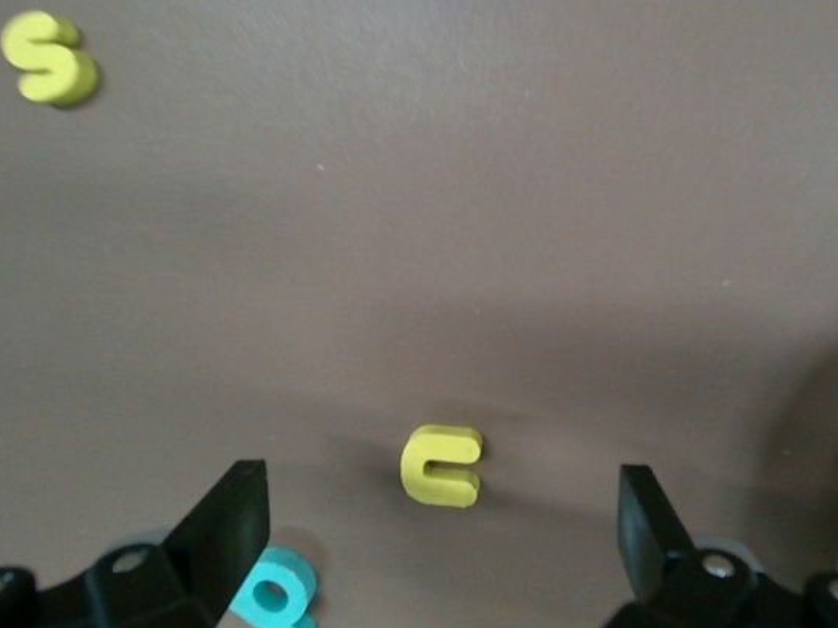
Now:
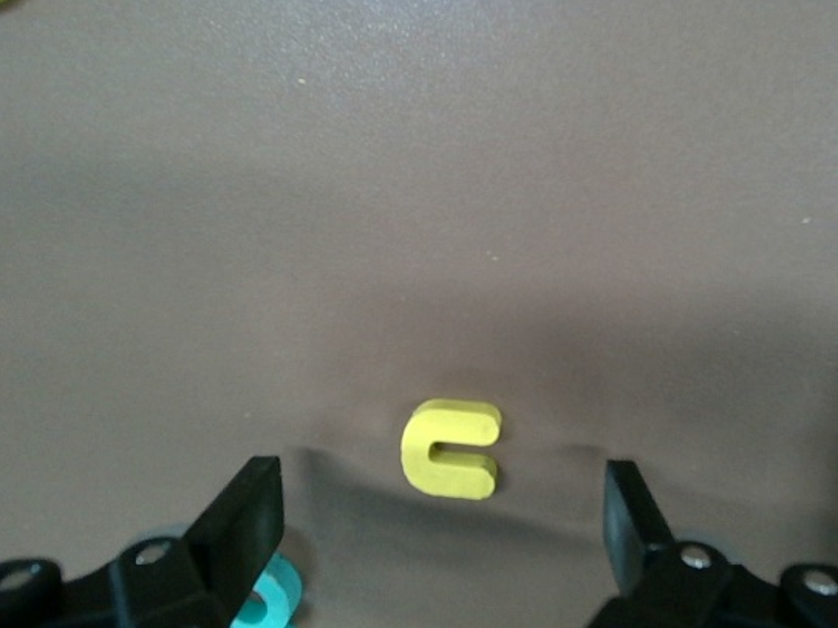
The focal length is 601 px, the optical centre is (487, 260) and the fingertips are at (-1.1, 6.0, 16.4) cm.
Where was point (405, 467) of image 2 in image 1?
[403, 481]
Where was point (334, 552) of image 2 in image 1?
[344, 550]
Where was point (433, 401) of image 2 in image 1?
[426, 426]
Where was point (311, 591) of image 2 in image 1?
[324, 584]
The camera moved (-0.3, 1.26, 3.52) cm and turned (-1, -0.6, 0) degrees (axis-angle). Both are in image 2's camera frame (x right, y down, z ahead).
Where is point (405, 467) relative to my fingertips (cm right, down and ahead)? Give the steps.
Match in image 1: (403, 481)
Lens distortion: small
Without the rotation = (403, 481) rotated by (1, 0.6, 0) degrees = (410, 469)
Disparity in x = 410 - 405 = 5 px, too small to triangulate
Depth by eye ≈ 15.2 cm
Right of the camera = (x - centre x) · depth / focal length = (405 - 487) · 15.2 / 601 = -2.1 cm
Down from the camera = (y - centre y) · depth / focal length = (467 - 260) · 15.2 / 601 = 5.2 cm
Offset = (right, down, depth) - fingertips = (-2.1, 5.2, 15.2) - (-1.1, 6.0, 16.4) = (-1.0, -0.8, -1.2) cm
If I closed now, would that point be between the fingertips? yes
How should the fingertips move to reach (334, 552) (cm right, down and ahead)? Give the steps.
Match in image 1: (344, 550)
Lens distortion: small
Without the rotation = (344, 550) rotated by (1, 0.6, 0) degrees = (352, 536)
Disparity in x = 352 - 334 = 18 px
Pixels from centre = 352 - 487 = -135 px
Depth = (focal length · move right - pixels from centre · move ahead) / disparity = (601 · (-0.3) - (-135) · 3.52) / 18 = (-180.3 - (-475.2)) / 18 = 294.9 / 18 = 16.4 cm
Right of the camera = (x - centre x) · depth / focal length = (334 - 487) · 16.4 / 601 = -4.2 cm
Down from the camera = (y - centre y) · depth / focal length = (552 - 260) · 16.4 / 601 = 8.0 cm
Offset = (right, down, depth) - fingertips = (-4.2, 8.0, 16.4) - (-1.1, 6.0, 16.4) = (-3.1, 2.0, 0.0) cm
If I closed now, would that point be between the fingertips? no
